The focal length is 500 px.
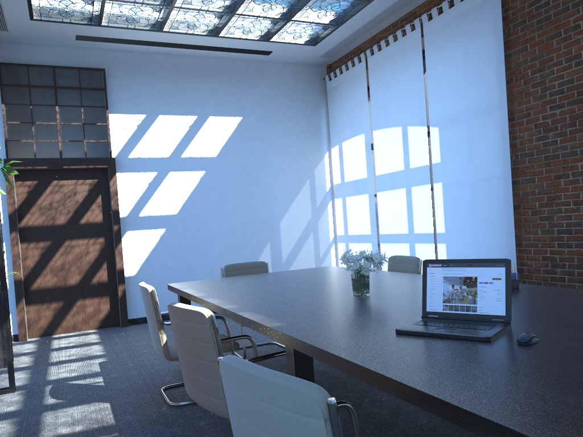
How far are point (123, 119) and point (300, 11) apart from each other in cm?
297

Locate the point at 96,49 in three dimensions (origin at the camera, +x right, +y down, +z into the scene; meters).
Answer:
(-2.78, -2.70, 7.20)

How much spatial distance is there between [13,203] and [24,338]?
1809 millimetres

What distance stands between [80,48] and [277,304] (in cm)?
582

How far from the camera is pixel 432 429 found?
3.06 meters

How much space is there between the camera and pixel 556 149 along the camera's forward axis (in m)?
4.83

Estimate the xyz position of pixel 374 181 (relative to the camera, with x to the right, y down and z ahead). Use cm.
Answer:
(141, -97, 850)

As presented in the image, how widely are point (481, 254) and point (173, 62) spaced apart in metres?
5.24

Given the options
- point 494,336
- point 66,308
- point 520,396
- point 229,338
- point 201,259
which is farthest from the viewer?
point 201,259

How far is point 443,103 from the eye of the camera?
6074 mm

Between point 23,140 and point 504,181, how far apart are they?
6.06m

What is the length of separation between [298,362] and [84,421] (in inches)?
80.6

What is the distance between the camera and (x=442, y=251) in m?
6.28

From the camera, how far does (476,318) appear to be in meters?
2.16

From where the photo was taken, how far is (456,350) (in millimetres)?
1789

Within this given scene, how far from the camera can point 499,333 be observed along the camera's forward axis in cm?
194

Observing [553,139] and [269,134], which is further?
[269,134]

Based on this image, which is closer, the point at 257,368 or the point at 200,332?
the point at 257,368

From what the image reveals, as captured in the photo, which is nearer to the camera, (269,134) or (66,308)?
(66,308)

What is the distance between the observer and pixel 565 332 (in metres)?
1.94

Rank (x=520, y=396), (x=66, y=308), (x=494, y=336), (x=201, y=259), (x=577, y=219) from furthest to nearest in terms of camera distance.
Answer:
(x=201, y=259) > (x=66, y=308) > (x=577, y=219) > (x=494, y=336) > (x=520, y=396)

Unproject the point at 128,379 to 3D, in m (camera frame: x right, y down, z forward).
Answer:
(-1.47, 1.28, 4.57)

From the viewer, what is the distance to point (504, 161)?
209 inches
